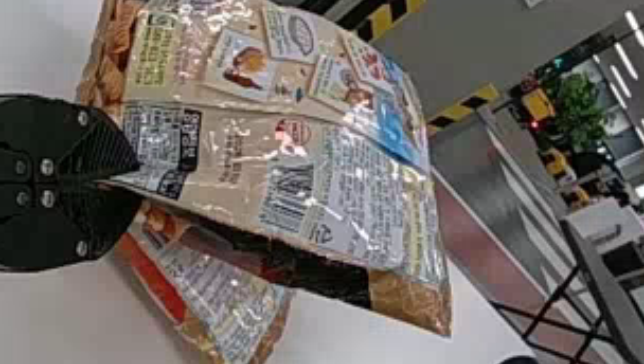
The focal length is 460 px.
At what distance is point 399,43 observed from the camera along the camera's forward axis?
220.8 centimetres

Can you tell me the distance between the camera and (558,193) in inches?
341.79

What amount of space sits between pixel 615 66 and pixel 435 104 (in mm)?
7056

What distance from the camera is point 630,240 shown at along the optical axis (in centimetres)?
852.8

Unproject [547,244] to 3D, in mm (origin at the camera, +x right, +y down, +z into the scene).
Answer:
(2854, 798, 6107)

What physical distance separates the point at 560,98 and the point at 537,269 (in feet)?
14.918

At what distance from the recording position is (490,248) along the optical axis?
3.936 metres

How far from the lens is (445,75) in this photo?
2.282 meters

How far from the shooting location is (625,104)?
8133 mm

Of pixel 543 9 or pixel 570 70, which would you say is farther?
pixel 570 70

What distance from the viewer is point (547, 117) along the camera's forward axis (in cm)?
850.6

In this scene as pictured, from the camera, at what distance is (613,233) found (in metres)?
8.490

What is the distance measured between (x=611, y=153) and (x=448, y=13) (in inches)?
298.86

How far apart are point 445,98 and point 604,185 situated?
7.534m

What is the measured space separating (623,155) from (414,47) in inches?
299.30

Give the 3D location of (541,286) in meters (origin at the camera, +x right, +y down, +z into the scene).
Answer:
(2.150, 1.037, 4.728)

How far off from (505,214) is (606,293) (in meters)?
2.584

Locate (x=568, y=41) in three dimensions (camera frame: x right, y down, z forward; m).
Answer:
(1.092, -0.629, 2.135)

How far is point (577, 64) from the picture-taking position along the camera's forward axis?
7862 millimetres
